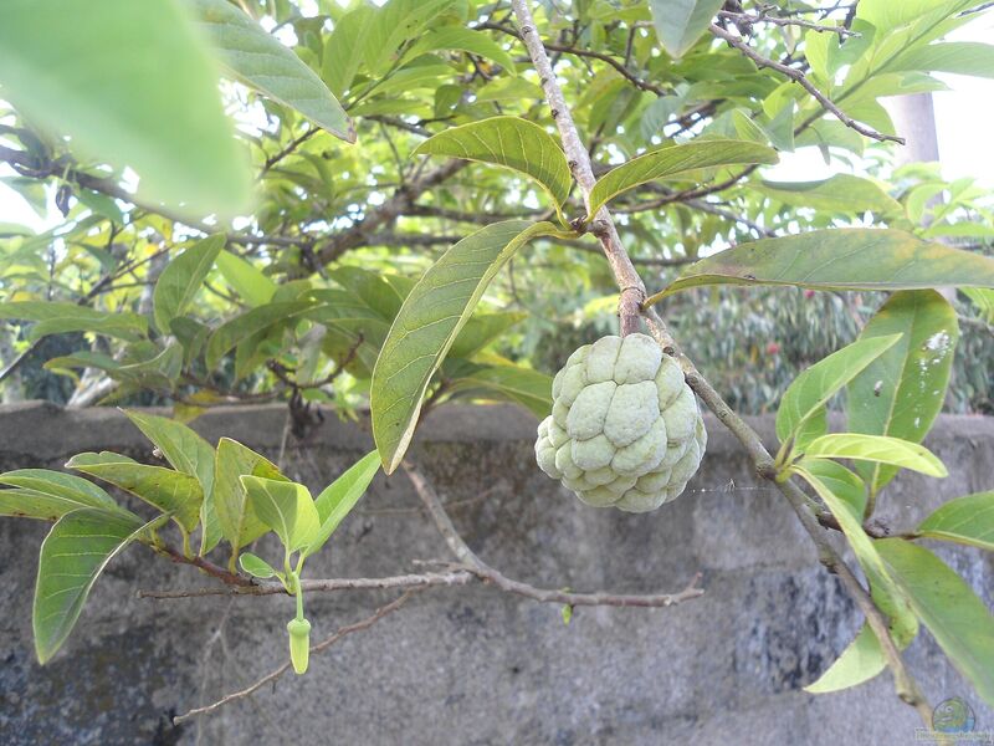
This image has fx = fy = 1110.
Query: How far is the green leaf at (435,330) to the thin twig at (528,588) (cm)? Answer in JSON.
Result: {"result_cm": 21}
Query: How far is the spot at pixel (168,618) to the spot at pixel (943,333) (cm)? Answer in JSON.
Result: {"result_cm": 48}
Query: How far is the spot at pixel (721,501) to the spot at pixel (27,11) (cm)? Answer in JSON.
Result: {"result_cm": 69}
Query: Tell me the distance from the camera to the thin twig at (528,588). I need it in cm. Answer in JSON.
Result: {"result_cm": 57}
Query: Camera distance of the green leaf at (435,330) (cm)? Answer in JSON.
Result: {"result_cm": 40}
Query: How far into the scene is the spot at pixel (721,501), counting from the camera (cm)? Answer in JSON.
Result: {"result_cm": 82}
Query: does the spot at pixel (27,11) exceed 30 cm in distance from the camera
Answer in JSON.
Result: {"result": false}
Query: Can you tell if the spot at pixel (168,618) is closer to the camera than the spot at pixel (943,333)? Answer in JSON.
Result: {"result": false}
